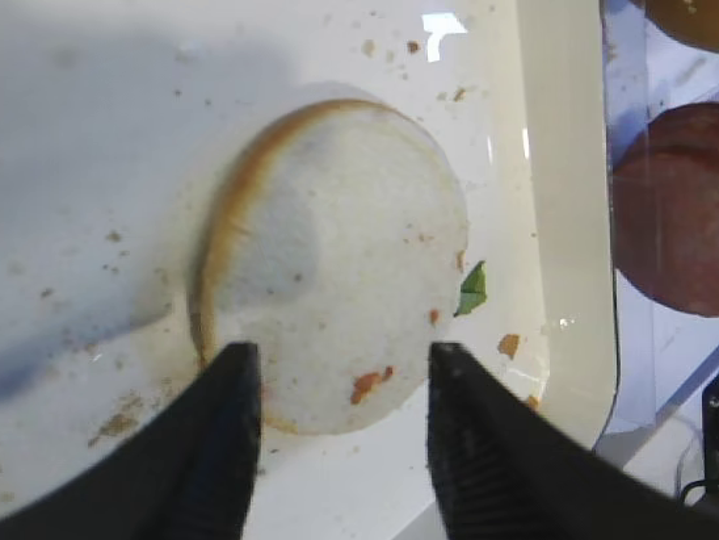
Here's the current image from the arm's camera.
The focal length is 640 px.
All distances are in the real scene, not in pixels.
Input: I'd like to know the distance between the point at (354, 204) and the point at (625, 108).
Output: 13.8 cm
Input: So how far away from us is the point at (625, 108) in this picture?
Output: 24.6 cm
Input: When you look at this photo, can you tell me which of the two, the point at (660, 310) or the point at (82, 428), is positioned farther away from the camera that took it?
Output: the point at (660, 310)
Input: From this vantage point, how far off is the point at (354, 204)?
Output: 16.5 cm
Input: The point at (472, 453) is how far from the camera?
Output: 9.2 cm
Input: I'd like the distance from the camera to the point at (385, 346).
Output: 18.5 cm
Input: camera to the point at (589, 394) distance pls
Output: 25.8 cm
